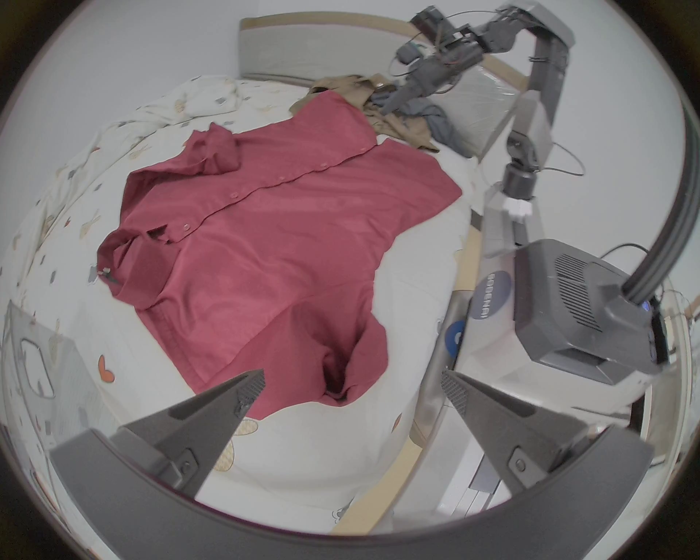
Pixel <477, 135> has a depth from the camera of 52.0 centimetres.
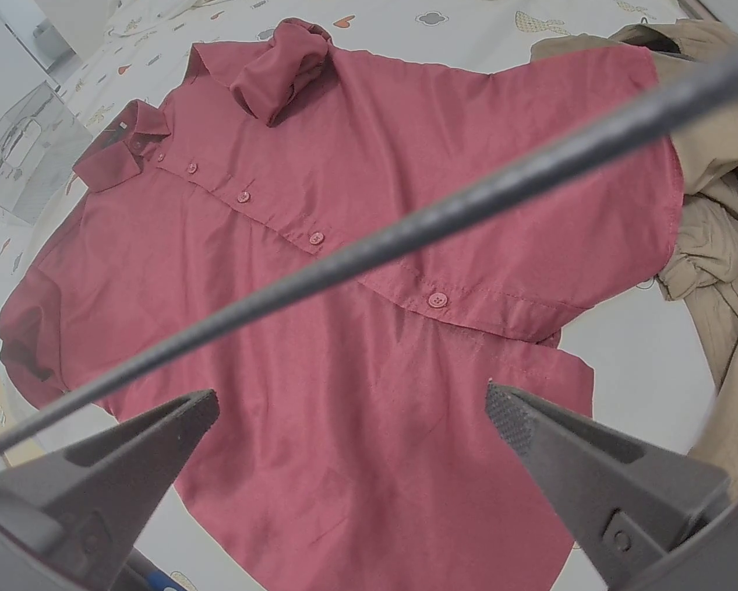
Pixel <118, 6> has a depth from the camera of 60.0 centimetres.
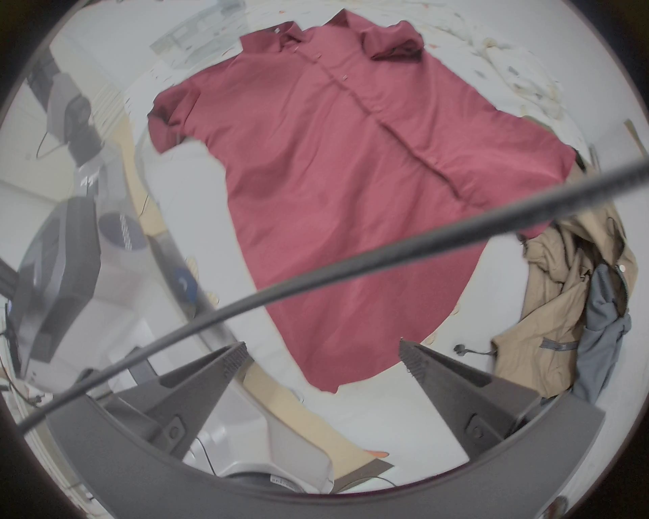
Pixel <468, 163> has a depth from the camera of 15.2 centimetres.
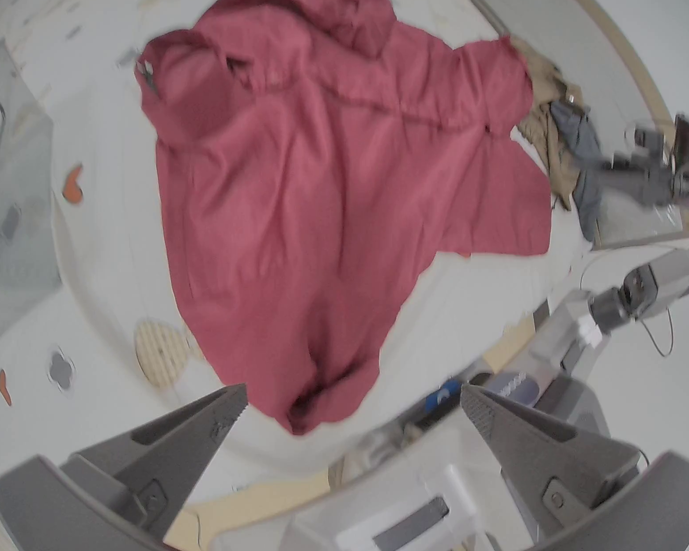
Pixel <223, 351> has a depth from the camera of 16.7 centimetres.
